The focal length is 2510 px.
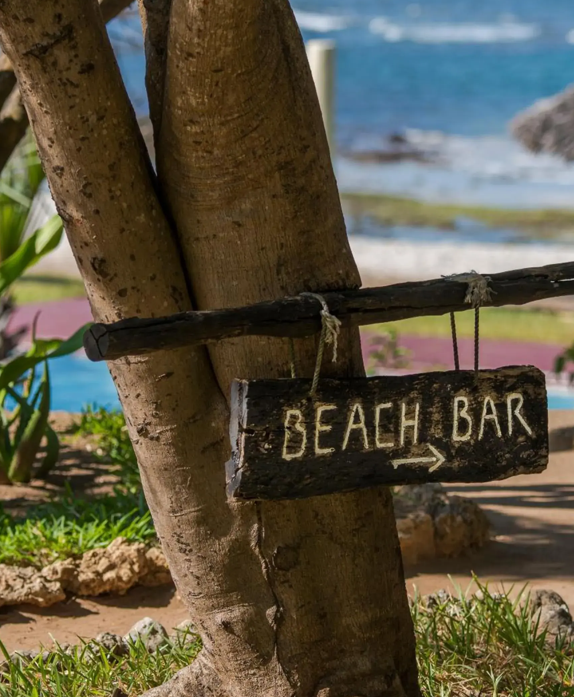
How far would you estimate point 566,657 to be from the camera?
266 inches

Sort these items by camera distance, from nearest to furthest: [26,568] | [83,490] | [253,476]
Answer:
[253,476], [26,568], [83,490]

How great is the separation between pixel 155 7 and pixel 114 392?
19004 millimetres

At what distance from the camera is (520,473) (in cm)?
503

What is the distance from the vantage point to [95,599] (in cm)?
855

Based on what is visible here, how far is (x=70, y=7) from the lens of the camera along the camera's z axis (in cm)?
506

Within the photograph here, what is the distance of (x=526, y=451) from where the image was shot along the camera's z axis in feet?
16.8

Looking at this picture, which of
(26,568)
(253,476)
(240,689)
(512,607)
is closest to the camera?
(253,476)

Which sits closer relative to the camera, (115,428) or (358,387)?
(358,387)

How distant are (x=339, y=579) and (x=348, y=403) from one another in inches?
31.3

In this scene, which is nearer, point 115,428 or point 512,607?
point 512,607

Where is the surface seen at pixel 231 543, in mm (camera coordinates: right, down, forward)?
(-124, 432, 5578)

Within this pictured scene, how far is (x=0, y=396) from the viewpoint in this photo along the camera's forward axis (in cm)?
1112

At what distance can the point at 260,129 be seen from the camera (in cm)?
512

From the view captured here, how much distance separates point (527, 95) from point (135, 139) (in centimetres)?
6598

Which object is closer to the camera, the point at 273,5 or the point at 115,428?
the point at 273,5

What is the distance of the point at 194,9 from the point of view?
4731 mm

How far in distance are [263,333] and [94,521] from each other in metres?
4.22

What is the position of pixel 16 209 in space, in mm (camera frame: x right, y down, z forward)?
(-1413, -724, 13108)

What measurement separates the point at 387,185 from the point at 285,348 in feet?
160

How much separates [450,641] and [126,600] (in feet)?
6.60

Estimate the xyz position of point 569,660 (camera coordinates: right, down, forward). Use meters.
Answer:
(0.76, 0.84, 6.74)

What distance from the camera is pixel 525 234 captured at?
43688 millimetres
